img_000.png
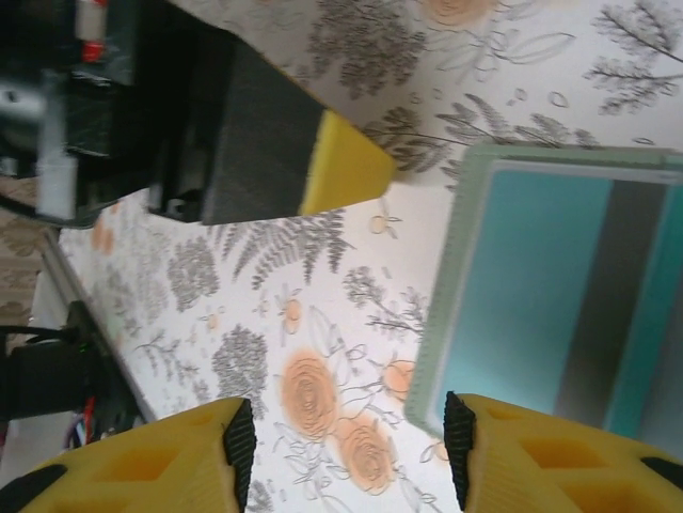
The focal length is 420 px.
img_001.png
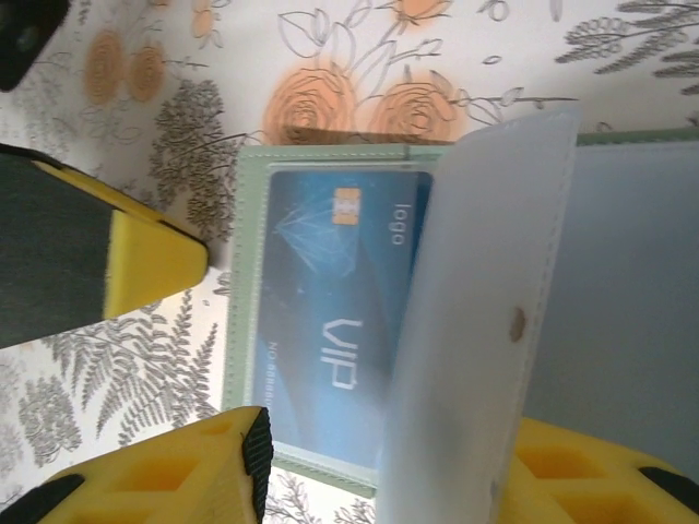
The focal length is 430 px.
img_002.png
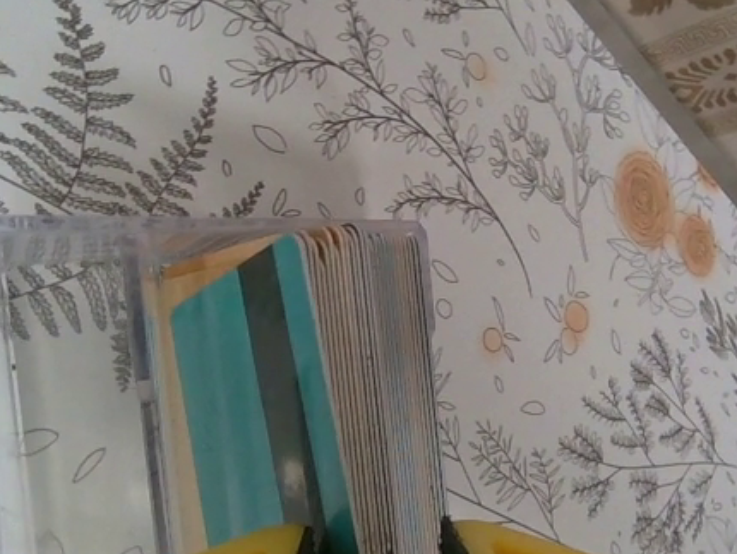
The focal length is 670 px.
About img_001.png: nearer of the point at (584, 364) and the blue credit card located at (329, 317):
the point at (584, 364)
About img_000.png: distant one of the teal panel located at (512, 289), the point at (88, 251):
the point at (88, 251)
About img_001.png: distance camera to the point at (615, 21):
4.0 inches
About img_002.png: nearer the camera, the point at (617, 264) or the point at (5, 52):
the point at (5, 52)
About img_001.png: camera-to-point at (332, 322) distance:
5.0 inches
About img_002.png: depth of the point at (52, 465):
5.5 inches
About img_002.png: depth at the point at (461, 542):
3.2 inches
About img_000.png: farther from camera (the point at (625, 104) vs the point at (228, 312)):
the point at (228, 312)
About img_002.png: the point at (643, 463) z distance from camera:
10.1 inches
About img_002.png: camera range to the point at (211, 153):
6.6 inches
